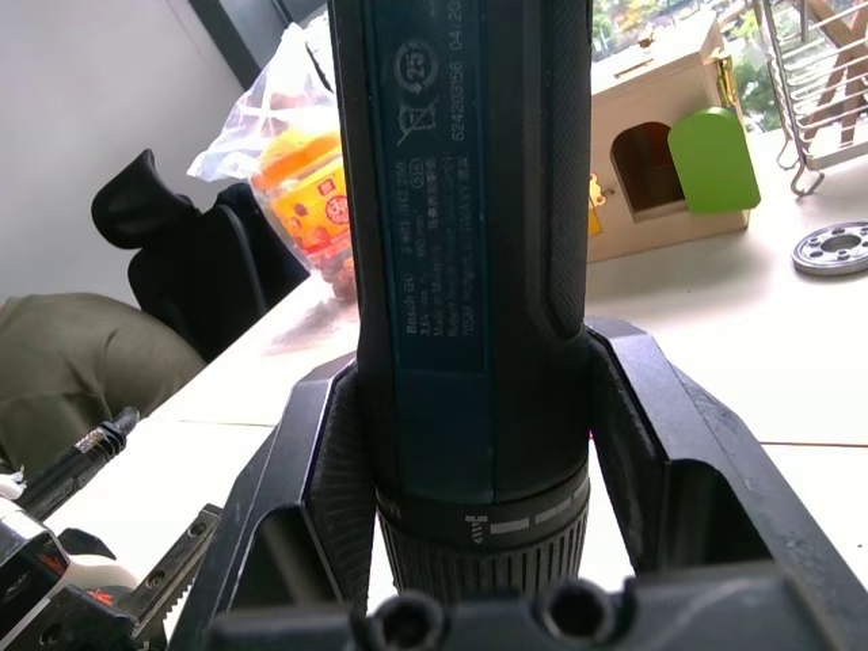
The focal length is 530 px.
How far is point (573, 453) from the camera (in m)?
0.080
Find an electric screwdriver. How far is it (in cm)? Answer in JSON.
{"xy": [465, 94], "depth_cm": 6.3}
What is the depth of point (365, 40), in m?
0.064
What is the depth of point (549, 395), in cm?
7.5
